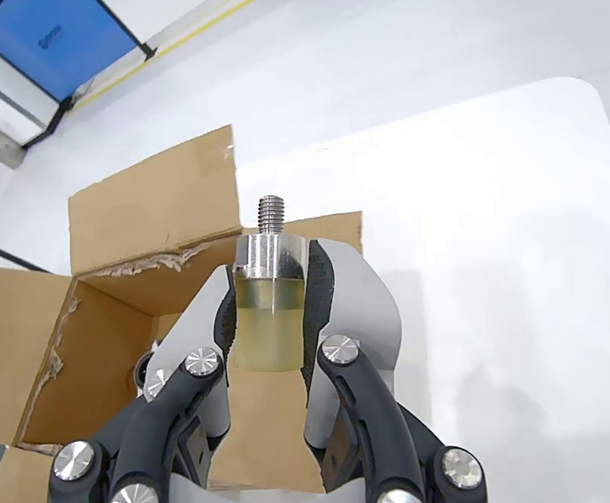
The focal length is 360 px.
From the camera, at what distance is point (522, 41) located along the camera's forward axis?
1.317 meters

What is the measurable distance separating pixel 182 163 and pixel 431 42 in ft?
4.950

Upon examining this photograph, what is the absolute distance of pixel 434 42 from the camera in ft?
5.028

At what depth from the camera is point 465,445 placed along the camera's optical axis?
12.82 inches

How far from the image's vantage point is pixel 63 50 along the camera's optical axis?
3149 mm

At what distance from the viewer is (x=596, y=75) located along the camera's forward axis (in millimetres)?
1116

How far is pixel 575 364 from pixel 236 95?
2153 millimetres

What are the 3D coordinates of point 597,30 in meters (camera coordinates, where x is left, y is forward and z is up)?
(-0.949, 1.190, 0.719)

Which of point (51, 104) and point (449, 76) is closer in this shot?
point (449, 76)

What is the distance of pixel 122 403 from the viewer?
510 mm

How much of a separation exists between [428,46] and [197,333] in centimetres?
176.0

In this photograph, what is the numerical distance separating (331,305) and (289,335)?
23 mm

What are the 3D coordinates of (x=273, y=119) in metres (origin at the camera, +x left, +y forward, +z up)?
(0.189, 1.821, 0.645)

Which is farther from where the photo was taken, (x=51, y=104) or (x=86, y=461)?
(x=51, y=104)

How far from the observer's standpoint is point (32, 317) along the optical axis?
0.455m

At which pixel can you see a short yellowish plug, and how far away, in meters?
(268,319), 0.117 meters

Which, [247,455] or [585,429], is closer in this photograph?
[585,429]

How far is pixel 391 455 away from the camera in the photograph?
6.7 centimetres
